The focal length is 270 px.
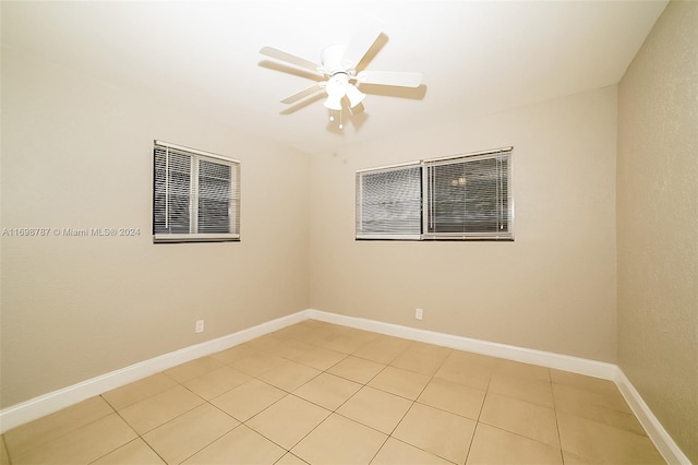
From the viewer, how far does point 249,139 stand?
11.0 ft

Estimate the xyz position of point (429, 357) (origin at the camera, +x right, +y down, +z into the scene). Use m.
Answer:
(0.85, 1.32, 2.84)

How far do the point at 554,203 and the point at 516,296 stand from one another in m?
0.97

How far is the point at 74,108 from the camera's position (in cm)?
209

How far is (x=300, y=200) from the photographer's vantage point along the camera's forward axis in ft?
13.4

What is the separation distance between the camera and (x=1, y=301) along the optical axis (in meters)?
1.80

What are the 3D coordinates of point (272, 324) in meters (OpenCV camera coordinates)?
(-1.03, 1.23, 3.61)

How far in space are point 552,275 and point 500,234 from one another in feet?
1.93

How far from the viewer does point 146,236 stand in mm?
2479

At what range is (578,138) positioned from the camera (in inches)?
97.3

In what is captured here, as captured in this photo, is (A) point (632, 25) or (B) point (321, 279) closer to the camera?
(A) point (632, 25)

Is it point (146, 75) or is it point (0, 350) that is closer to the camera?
point (0, 350)

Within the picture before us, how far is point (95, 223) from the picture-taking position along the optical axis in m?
2.19

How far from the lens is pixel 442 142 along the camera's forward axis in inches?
124

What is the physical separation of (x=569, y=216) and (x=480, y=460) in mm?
2172

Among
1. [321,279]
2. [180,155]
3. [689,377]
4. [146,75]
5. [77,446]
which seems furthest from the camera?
[321,279]

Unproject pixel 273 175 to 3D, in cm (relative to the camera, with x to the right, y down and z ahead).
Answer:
(-103, -78, 367)

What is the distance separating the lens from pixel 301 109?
275cm

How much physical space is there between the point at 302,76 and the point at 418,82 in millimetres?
959

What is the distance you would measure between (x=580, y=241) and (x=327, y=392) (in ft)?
8.56

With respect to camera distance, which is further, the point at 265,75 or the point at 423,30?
the point at 265,75

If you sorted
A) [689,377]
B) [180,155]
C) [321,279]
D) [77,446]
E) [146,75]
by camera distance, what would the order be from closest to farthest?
[689,377]
[77,446]
[146,75]
[180,155]
[321,279]

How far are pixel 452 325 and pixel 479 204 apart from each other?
4.56ft
